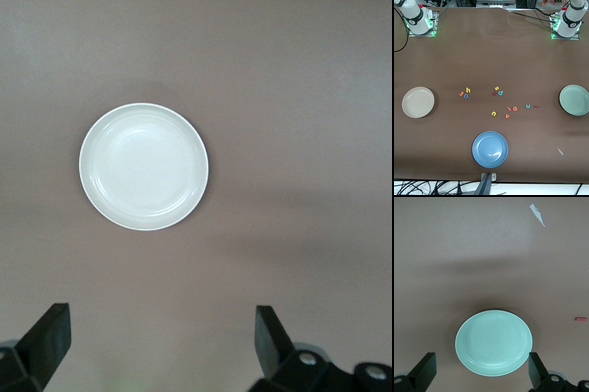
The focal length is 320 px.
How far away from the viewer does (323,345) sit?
0.600 meters

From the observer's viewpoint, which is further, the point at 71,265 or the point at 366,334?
the point at 366,334

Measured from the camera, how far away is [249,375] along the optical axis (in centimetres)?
61.6

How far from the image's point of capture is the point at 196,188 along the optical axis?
1.654 feet

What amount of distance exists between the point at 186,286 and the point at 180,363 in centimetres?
16.9

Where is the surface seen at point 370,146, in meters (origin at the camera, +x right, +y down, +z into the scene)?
(0.279, -0.079, 0.511)

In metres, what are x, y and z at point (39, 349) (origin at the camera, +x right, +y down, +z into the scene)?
(-0.059, 0.058, 0.116)

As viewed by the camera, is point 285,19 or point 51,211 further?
point 51,211

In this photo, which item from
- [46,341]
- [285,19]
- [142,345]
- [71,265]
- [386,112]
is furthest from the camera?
[142,345]

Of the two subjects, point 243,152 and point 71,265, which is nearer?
point 243,152

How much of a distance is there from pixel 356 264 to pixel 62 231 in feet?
1.693

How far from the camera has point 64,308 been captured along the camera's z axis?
5.60 inches

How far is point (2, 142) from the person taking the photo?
494mm

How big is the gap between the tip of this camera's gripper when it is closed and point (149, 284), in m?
0.417

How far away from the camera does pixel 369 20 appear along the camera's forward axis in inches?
18.34

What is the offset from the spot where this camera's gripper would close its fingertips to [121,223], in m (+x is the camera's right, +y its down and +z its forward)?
(-0.107, -0.016, 0.352)

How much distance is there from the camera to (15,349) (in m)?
0.110

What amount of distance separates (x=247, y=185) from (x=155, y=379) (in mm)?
422

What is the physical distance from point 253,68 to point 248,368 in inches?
21.40

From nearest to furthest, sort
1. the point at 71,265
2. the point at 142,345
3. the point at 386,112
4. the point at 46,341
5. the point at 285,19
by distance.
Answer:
the point at 46,341, the point at 285,19, the point at 386,112, the point at 71,265, the point at 142,345

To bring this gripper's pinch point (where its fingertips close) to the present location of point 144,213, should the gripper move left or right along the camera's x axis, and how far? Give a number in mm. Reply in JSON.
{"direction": "left", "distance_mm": 69}

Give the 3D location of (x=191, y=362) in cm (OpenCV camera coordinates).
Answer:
(-0.9, 32.3, 60.5)

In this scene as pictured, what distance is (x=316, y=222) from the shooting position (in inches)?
21.27

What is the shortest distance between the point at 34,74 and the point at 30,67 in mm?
12

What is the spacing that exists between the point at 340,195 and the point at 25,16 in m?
0.560

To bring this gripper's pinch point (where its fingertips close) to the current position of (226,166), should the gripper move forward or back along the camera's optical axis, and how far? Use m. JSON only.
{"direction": "forward", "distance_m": 0.350}

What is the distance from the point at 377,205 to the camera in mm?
535
